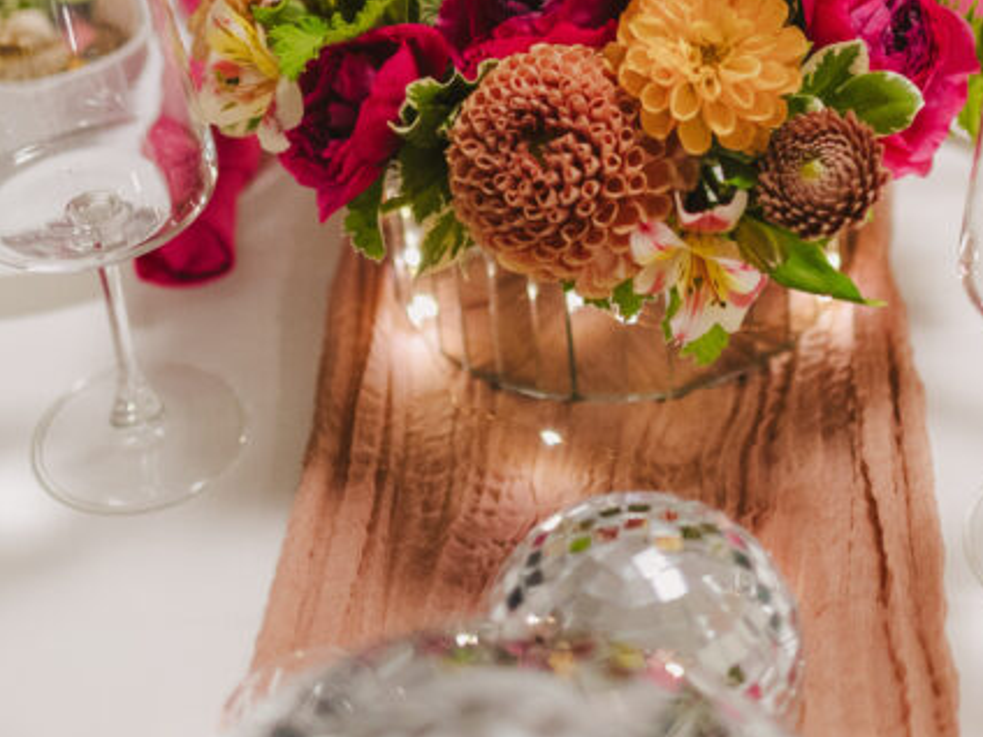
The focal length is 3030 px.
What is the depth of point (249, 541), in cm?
108.9
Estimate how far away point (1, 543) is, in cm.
109.8
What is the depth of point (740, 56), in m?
1.022
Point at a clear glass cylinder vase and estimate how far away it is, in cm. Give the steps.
Location: (569, 332)
Edge pixels: (397, 304), (791, 348)
Span in the image = sqrt((791 - 397)^2 + (348 - 304)^2) = 396 px
Actual span: about 14.7 cm
Distance from the camera = focal length * actual span / span in the image = 3030 * 14.7 / 396 = 112.5 cm
